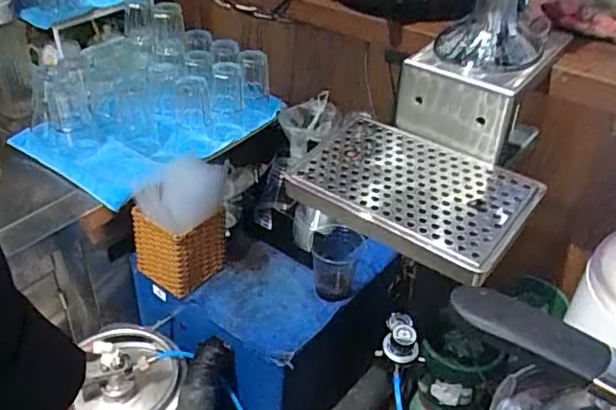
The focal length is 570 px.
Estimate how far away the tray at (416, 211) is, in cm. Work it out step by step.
Edge pixels: (321, 142), (516, 238)
Physical size ≈ 23.5 cm
Apparent size = sqrt((516 - 321)^2 + (238 - 142)^2) = 217 px
Depth = focal length * physical size / apparent size = 570 * 23.5 / 217 = 61.7 cm
